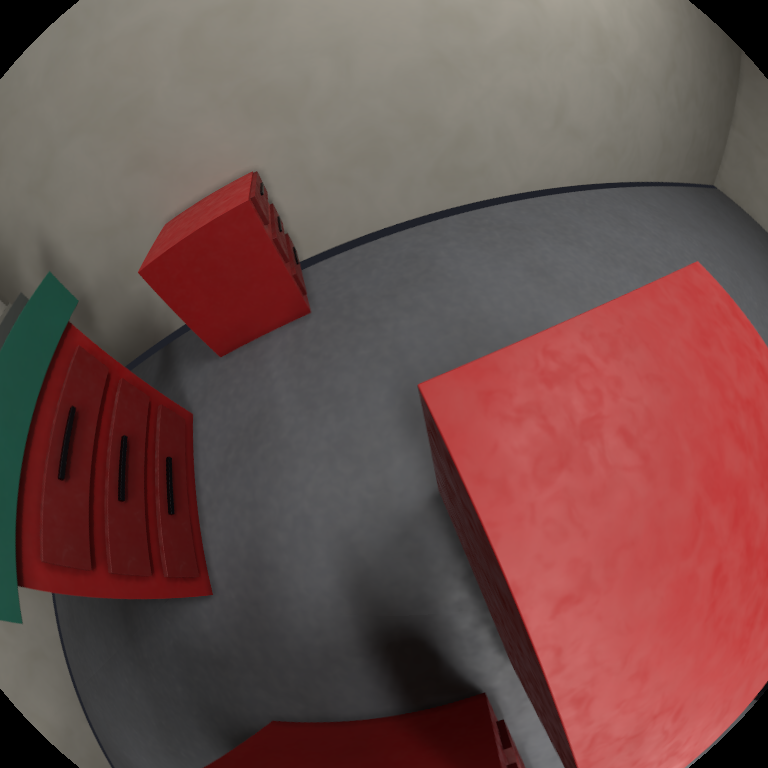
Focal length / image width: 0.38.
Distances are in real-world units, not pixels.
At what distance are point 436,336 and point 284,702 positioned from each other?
156.9 centimetres

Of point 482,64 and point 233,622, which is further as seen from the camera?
point 482,64

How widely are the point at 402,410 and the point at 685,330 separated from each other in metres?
0.888

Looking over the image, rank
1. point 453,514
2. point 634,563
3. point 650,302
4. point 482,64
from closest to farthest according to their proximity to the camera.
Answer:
1. point 634,563
2. point 650,302
3. point 453,514
4. point 482,64

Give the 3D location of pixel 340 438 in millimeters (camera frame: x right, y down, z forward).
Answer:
(-156, 196, 1042)

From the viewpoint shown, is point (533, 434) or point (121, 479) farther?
point (121, 479)

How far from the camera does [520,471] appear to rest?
22.8 cm

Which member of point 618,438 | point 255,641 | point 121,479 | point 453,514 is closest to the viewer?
point 618,438

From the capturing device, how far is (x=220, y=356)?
1.386 metres

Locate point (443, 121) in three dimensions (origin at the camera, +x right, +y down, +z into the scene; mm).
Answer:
(325, -1432, 1139)

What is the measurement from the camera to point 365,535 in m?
0.858

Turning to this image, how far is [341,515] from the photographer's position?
905 mm

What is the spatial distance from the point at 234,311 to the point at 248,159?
2.552ft

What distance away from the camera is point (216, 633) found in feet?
2.376

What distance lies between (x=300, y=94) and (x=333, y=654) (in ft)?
7.296

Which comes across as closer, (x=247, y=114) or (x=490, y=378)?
(x=490, y=378)

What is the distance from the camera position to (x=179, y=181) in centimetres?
96.1

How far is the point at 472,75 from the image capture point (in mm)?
902

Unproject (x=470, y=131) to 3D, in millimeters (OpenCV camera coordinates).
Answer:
(499, -1456, 1212)

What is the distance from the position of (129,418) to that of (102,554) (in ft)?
1.659

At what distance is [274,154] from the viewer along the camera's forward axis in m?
1.068

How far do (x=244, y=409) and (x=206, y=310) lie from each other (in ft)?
1.591

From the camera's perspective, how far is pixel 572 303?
3.673 ft
